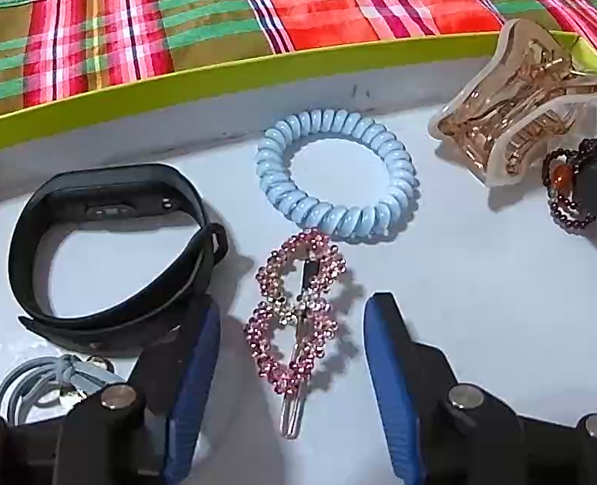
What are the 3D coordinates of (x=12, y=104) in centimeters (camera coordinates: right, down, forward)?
(-11.8, -5.3, 16.0)

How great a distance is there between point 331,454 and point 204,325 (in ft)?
0.167

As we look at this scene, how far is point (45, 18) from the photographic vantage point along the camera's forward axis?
18.6cm

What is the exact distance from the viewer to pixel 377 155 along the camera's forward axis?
0.165m

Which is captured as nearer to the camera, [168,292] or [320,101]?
[168,292]

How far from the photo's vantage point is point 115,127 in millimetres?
140

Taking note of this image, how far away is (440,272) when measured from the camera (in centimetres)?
14.7

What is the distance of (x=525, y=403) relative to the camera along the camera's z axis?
0.128 metres

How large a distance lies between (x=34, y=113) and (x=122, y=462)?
108 mm

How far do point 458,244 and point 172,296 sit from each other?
3.70 inches

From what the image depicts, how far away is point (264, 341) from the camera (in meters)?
0.129

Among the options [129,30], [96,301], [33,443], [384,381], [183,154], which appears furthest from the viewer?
[129,30]

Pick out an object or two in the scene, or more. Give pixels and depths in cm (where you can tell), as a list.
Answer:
- black fitness band [114,242]
- pink rhinestone hair clip [297,272]: 14.0 cm
- pale blue spiral hair tie [333,173]
- dark beaded bracelet [562,196]
- grey coiled cord [46,387]

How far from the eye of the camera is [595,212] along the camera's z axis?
142 millimetres

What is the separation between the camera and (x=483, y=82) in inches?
5.59

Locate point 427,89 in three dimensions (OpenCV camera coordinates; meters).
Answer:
(0.052, -0.060, 0.174)

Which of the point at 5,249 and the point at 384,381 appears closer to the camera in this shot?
the point at 384,381

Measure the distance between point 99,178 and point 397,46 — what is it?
0.111 m
